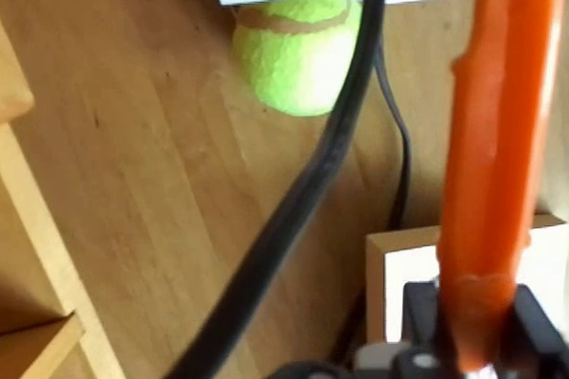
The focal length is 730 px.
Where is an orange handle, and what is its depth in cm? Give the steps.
Location: (503, 96)
Endpoints: (452, 123), (544, 134)
Size in the image = √((544 - 452)² + (134 - 123)²) = 93 px
Real size ≈ 1.7 cm
Distance from the camera = focal length × real size / size in the image = 730 × 1.7 / 93 = 13.3 cm
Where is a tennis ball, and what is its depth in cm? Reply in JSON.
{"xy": [294, 33], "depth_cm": 30.7}
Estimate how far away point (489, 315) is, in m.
0.149
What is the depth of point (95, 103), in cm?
38.9
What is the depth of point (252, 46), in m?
0.315
